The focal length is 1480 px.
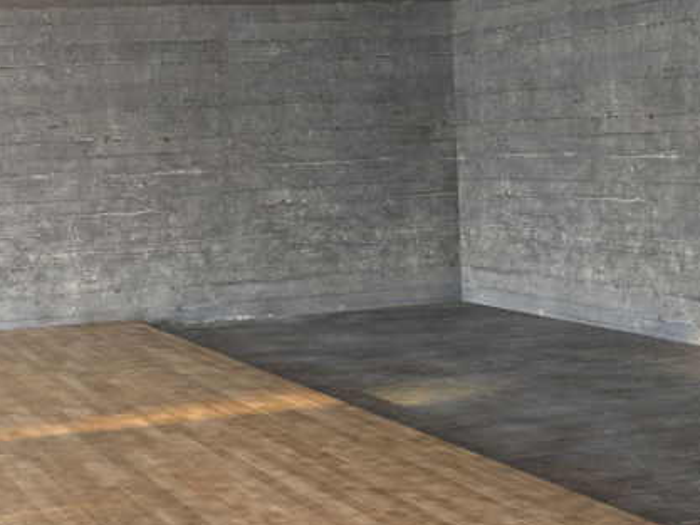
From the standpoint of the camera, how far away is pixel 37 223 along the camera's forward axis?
11.6 meters

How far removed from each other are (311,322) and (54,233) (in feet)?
7.13

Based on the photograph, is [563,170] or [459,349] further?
[563,170]

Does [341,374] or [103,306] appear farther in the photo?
[103,306]

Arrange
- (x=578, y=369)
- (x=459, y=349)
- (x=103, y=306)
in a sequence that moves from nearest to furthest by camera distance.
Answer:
(x=578, y=369)
(x=459, y=349)
(x=103, y=306)

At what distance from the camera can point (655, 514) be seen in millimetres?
5806

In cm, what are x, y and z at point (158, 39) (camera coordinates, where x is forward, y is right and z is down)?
(1186, -155, -181)

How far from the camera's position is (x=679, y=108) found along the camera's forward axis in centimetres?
1006

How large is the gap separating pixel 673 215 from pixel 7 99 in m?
5.08

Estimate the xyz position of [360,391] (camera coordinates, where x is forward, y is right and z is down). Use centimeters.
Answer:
(868, 5, 75)

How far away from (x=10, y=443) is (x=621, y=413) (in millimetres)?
3114

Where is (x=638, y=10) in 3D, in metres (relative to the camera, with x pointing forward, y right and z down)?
(10.39, 1.97, -1.73)

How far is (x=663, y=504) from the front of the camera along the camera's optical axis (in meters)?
5.95

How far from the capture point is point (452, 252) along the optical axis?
513 inches

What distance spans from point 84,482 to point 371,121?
6913 millimetres

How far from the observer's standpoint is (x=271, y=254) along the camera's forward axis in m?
12.4

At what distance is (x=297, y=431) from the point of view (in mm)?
7152

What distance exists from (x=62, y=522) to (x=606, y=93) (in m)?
6.41

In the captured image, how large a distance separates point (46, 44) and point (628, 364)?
17.0 ft

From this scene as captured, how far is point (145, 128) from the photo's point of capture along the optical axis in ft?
38.9

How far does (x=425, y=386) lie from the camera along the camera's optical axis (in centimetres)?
878

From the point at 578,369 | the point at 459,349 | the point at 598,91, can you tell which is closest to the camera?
the point at 578,369
